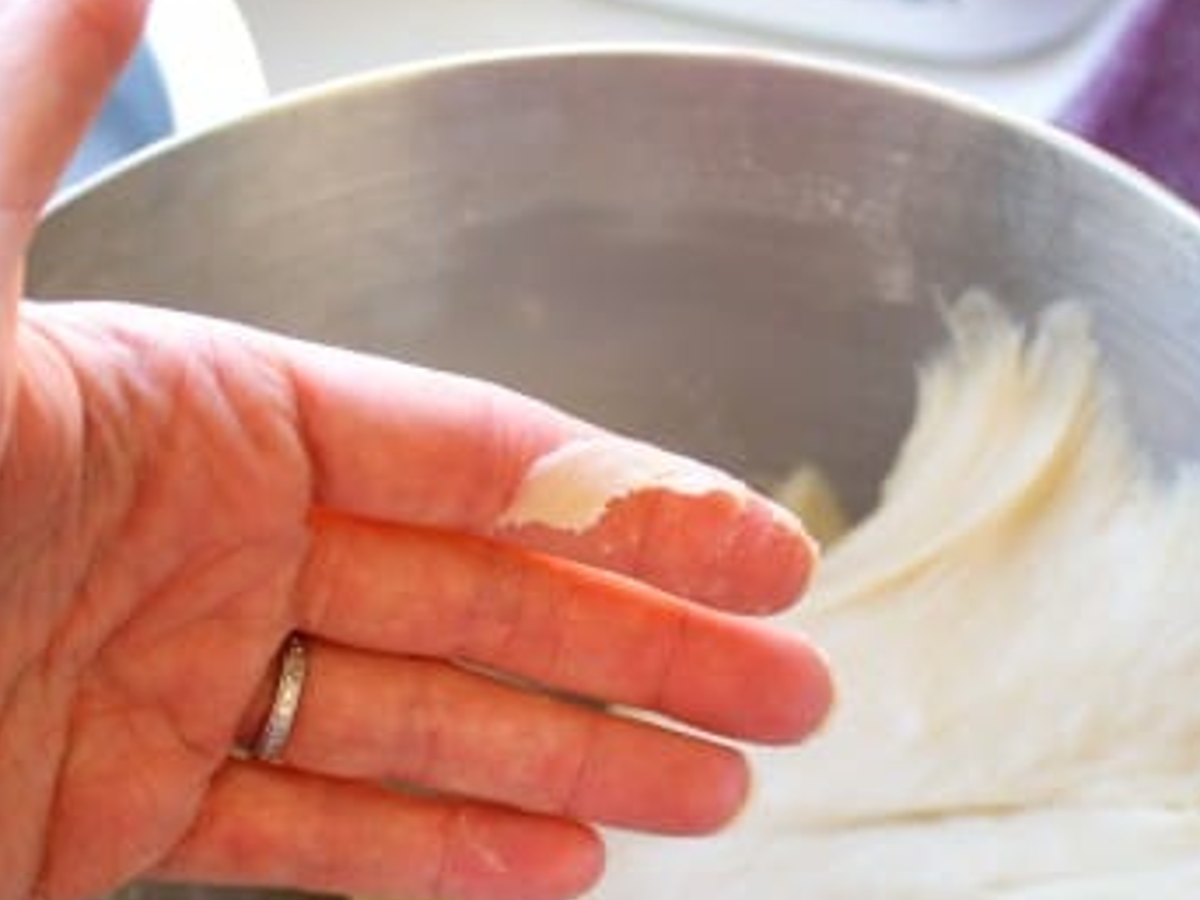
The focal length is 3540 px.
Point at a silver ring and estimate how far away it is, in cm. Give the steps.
Location: (285, 702)
Endpoints: (267, 758), (299, 635)
Apparent size = sqrt((299 - 267)**2 + (758 - 635)**2) = 127 px
Real size ~ 1.8 cm
Distance from the camera = focal length * real size / apparent size = 3540 * 1.8 / 127 = 50.2 cm
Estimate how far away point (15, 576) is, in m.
0.445
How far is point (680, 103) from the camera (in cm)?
53.8
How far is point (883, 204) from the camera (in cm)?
54.2
